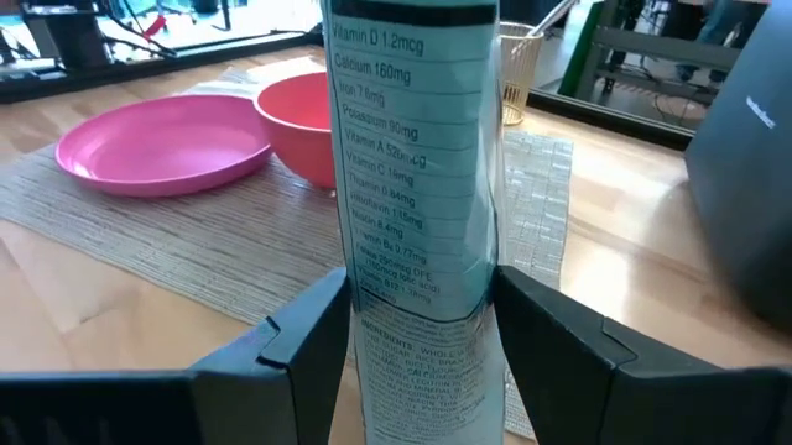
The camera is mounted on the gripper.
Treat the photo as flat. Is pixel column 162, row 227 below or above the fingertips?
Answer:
above
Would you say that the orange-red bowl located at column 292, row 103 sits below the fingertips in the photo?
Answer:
no
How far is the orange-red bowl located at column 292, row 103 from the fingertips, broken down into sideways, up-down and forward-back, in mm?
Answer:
left 104, up 29, forward 287
